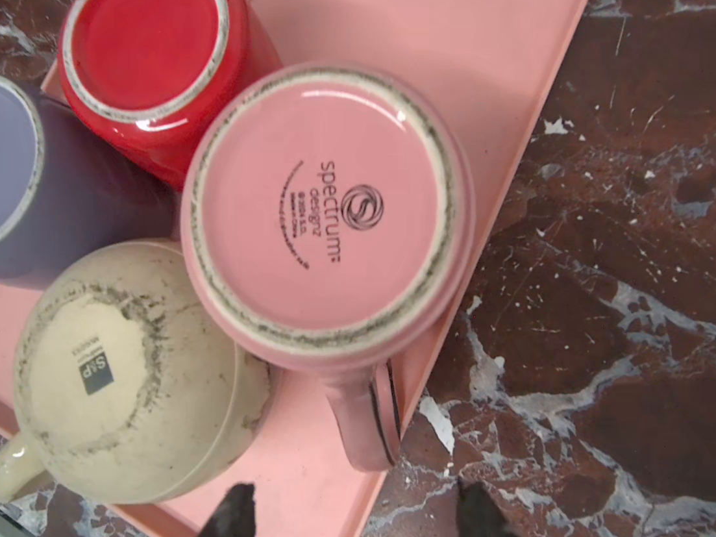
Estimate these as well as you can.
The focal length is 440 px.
### Should a gripper that must stay clear of the pink mug located at <330, 198> avoid moving left from the red mug located at <165, 44>, as seen by the camera?
[a] yes
[b] no
[b] no

### Turn this photo 90° to the right: does the red mug located at <165, 44> end up below or above the pink mug located at <330, 198>?
[a] above
[b] below
[a] above

### Sliding a ruler held flat across the picture from its bottom edge upward, which of the pink mug located at <330, 198> or the red mug located at <165, 44> does the ruler reach first?
[a] the red mug
[b] the pink mug
[b] the pink mug

### Which of the pink mug located at <330, 198> or the red mug located at <165, 44> has the larger y coordinate if y increases downward in the image?
[a] the red mug
[b] the pink mug
[b] the pink mug

